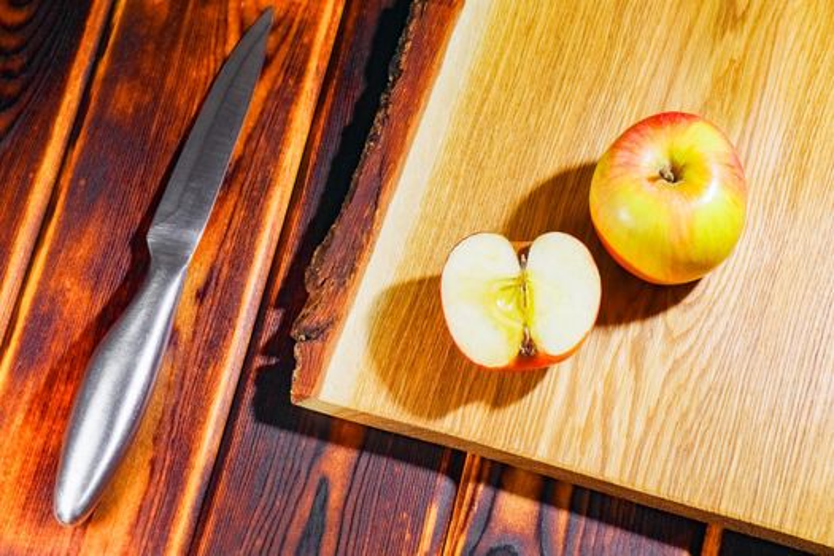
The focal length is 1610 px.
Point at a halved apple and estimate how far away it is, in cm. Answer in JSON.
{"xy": [520, 299], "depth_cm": 67.3}
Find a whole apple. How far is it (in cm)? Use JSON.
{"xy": [669, 199], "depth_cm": 65.6}
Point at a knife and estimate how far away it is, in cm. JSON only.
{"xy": [158, 291], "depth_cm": 72.2}
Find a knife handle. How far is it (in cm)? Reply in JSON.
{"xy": [115, 391], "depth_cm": 70.3}
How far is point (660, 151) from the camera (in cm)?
67.0
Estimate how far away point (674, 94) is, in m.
0.723
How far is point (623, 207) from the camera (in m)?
0.665
